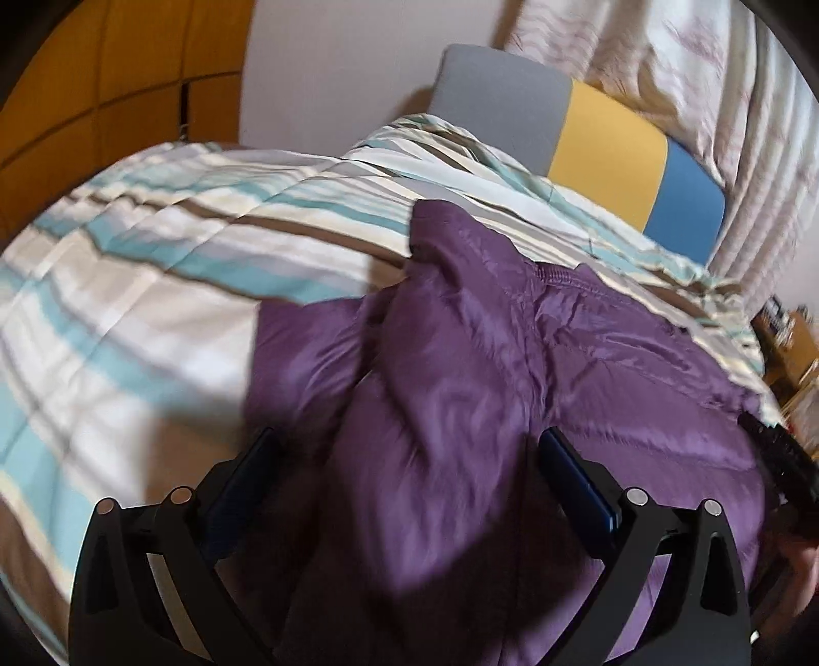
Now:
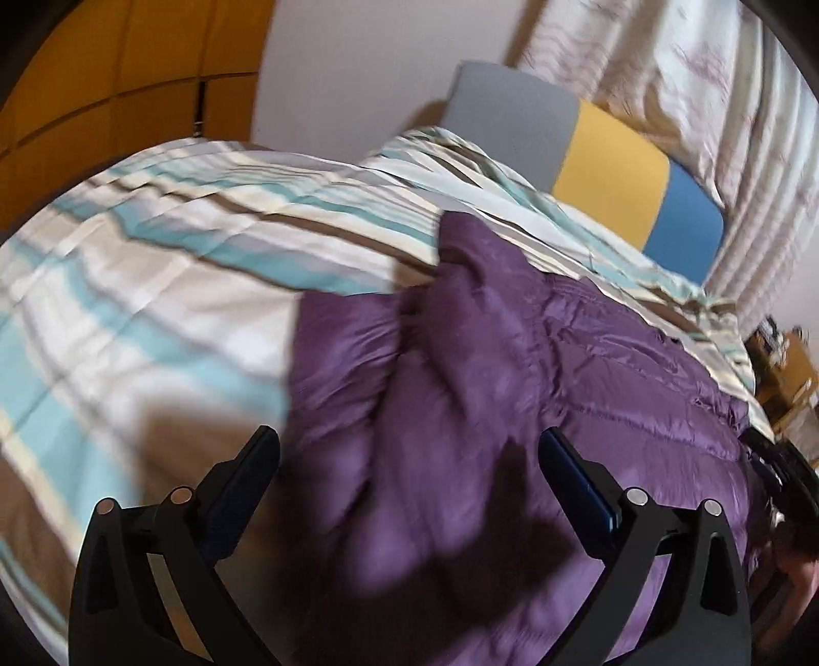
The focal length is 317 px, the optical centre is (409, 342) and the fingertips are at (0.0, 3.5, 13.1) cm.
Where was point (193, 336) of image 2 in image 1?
[154, 359]
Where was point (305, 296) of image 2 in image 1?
[262, 308]
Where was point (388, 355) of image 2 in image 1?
[348, 379]
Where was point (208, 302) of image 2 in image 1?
[171, 319]
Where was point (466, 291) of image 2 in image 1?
[437, 298]
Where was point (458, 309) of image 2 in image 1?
[426, 322]
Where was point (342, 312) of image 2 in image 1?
[302, 326]
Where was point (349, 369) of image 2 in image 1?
[307, 398]
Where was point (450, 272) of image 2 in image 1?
[421, 274]
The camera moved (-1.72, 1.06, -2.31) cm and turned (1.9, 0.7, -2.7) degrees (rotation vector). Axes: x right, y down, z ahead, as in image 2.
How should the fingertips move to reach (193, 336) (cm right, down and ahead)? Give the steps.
Same point in image 1: (154, 359)
Lens distortion: too large to triangulate
Estimated depth ≈ 16.0 cm
Right of the camera ≈ -13.2 cm
Down from the camera ≈ -0.4 cm
From the fingertips = (right, down, depth) - fingertips = (-13.2, -0.4, 16.0) - (0.0, 3.5, 13.1) = (-13.2, -3.9, 2.9) cm
Would closing now pinch that exact spot? no
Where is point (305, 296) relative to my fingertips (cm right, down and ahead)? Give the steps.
Same point in image 1: (262, 308)
Lens distortion: too large to triangulate
Estimated depth ≈ 18.1 cm
Right of the camera ≈ -6.2 cm
Down from the camera ≈ -2.7 cm
From the fingertips = (right, down, depth) - fingertips = (-6.2, -2.7, 18.1) - (0.0, 3.5, 13.1) = (-6.2, -6.2, 5.0) cm
Would closing now pinch that exact spot? no
